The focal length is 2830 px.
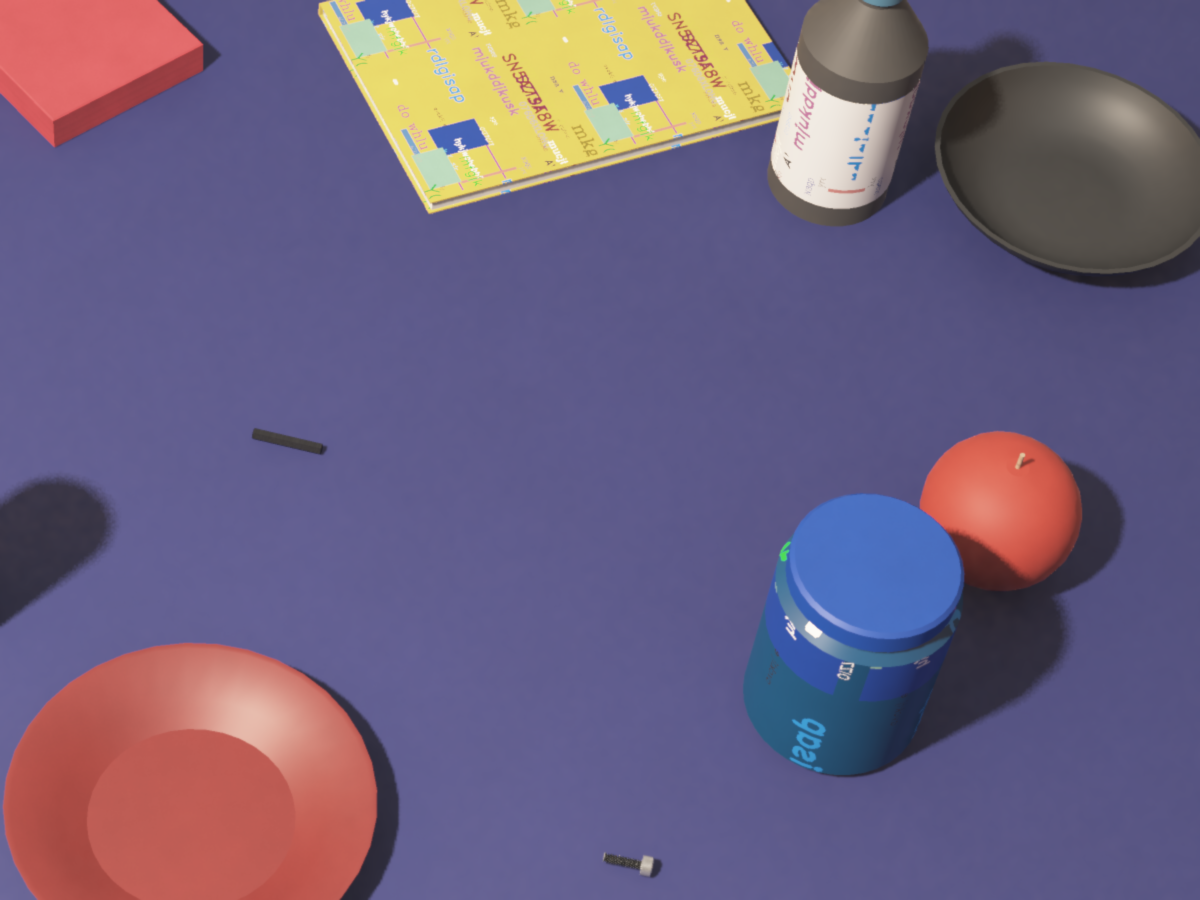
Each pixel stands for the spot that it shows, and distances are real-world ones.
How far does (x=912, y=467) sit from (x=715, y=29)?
321mm

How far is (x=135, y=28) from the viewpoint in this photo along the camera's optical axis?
1585 millimetres

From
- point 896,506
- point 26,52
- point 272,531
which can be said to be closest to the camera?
point 896,506

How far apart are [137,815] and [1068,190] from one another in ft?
2.153

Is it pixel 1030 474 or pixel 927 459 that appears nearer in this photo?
pixel 1030 474

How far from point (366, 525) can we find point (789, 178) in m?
0.328

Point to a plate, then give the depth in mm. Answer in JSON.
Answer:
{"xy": [190, 783], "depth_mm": 1320}

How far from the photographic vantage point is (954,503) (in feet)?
4.598

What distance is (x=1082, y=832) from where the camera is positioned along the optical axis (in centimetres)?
136.6

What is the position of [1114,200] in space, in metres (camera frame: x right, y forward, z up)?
(0.294, 1.619, 0.143)

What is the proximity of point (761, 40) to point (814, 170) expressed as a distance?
0.442ft

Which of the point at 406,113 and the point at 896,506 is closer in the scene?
the point at 896,506

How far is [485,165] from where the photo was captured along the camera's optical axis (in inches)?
61.85

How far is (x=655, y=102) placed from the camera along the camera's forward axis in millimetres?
1616

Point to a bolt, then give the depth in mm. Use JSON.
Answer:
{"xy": [642, 864], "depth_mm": 1317}

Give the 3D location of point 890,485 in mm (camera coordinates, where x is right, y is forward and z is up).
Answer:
(152, 1481, -19)

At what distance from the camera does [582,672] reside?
1388 mm

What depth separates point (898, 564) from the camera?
51.10 inches

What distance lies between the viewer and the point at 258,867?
129.8cm
